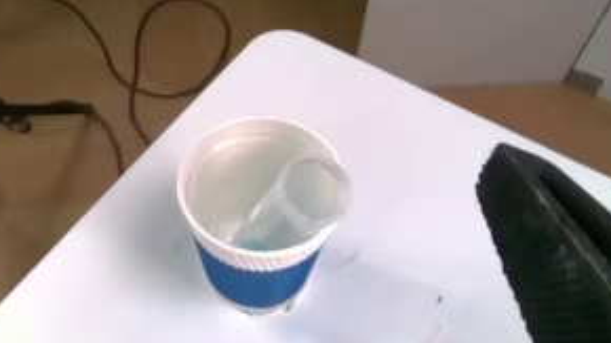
The range from the camera to pixel (45, 85) is one hundred forty-two centimetres.
In camera coordinates, the blue cup at (266, 222) has a depth of thirty-four centimetres.
From the camera's viewpoint, the farther of pixel (262, 163) and pixel (454, 9) is pixel (454, 9).
The depth of pixel (314, 99) is forty-seven centimetres.
From the camera's viewpoint, the farther of pixel (498, 293) and pixel (36, 97) is pixel (36, 97).
Pixel (287, 156) sits thirty-four centimetres from the camera.
